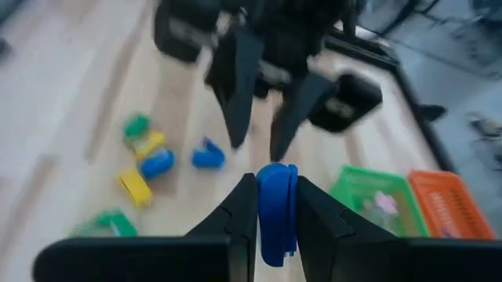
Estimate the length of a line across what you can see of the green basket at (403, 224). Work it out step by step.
True size ≈ 12.4 cm
Edges: (341, 173), (424, 220)
Apparent size = √((424 - 341)² + (220 - 173)²) = 95 px
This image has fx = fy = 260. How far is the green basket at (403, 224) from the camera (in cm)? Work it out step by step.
Depth = focal length · true size / apparent size = 260 · 12.4 / 95 = 33.9 cm
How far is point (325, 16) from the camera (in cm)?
18.5
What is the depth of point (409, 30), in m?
3.675
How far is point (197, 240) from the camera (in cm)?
3.6
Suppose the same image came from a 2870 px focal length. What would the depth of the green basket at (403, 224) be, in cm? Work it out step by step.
Depth = focal length · true size / apparent size = 2870 · 12.4 / 95 = 374.6 cm
